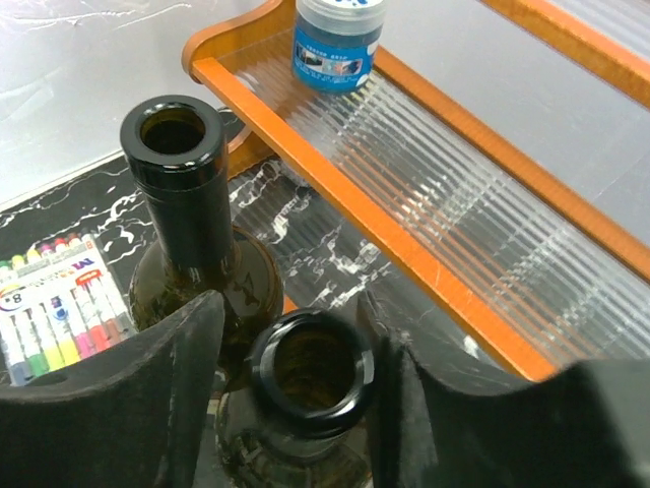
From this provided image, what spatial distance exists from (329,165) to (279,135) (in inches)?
1.60

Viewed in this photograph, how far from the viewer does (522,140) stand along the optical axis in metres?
0.49

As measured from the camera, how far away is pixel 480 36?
0.47 meters

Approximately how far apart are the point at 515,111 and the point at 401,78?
0.20 meters

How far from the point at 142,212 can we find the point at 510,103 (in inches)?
16.04

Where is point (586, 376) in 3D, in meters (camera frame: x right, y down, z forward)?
(0.024, 0.012, 0.040)

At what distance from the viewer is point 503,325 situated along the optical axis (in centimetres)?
25.3

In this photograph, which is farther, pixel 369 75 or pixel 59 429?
pixel 369 75

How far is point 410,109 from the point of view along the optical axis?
0.35m

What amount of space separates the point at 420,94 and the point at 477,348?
0.770 ft

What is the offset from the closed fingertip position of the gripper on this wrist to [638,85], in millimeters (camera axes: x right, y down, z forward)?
(127, -77, 15)

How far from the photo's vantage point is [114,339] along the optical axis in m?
0.36

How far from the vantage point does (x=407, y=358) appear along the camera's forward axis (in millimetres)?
92

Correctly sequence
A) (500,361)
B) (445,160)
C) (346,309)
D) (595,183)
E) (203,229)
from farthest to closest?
(595,183)
(346,309)
(445,160)
(500,361)
(203,229)

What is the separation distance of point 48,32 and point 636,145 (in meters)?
0.54

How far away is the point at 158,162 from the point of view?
11.8 centimetres

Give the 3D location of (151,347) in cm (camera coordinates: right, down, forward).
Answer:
(-4.0, 2.4, 9.9)

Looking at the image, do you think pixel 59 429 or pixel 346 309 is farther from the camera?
pixel 346 309

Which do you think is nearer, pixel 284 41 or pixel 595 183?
pixel 284 41

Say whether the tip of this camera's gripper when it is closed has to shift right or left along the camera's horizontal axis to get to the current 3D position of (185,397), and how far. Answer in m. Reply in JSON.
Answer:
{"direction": "left", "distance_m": 0.026}

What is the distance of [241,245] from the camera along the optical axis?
20.1cm

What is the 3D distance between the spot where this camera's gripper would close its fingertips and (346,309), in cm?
27.3

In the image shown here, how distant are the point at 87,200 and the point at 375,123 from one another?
11.83 inches

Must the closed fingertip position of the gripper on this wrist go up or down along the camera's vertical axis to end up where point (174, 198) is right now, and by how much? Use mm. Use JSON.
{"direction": "up", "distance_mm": 32}

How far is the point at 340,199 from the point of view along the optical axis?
11.13 inches

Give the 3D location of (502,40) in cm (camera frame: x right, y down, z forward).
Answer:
(18.2, -21.0, 45.8)

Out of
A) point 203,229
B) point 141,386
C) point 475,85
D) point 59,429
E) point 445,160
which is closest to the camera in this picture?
point 59,429
